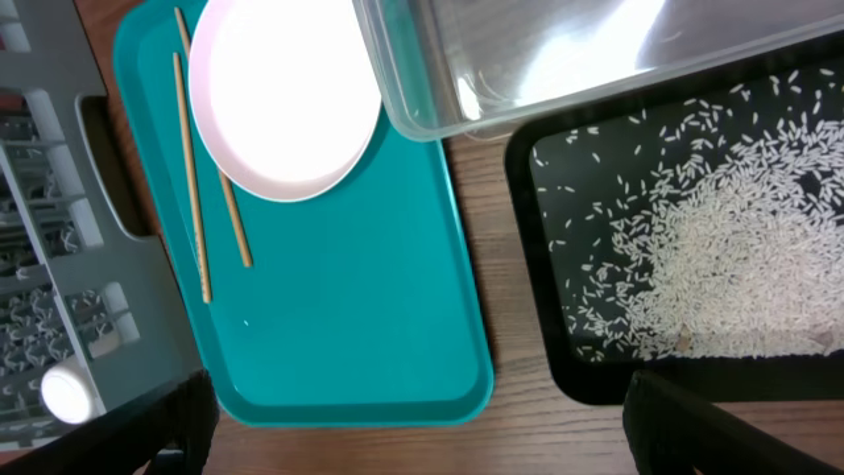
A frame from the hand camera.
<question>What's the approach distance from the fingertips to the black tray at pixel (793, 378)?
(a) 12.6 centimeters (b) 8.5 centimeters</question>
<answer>a</answer>
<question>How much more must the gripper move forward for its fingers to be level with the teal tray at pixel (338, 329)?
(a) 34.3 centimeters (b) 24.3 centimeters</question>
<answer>b</answer>
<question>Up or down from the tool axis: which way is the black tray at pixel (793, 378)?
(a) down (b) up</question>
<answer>a</answer>
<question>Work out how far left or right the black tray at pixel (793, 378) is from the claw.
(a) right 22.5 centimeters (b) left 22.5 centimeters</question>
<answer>a</answer>
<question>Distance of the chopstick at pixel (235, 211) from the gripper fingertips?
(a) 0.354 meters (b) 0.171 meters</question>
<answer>a</answer>
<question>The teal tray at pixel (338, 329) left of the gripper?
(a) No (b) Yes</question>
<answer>b</answer>
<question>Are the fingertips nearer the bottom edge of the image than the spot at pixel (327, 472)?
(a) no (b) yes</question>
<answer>a</answer>
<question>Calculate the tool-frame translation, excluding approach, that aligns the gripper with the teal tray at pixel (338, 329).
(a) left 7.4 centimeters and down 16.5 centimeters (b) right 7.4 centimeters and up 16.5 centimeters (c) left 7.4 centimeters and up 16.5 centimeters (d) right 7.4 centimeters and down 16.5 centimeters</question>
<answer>a</answer>
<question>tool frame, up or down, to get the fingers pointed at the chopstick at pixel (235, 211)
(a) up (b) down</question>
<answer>b</answer>
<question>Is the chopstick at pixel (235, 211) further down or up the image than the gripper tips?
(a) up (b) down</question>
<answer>a</answer>
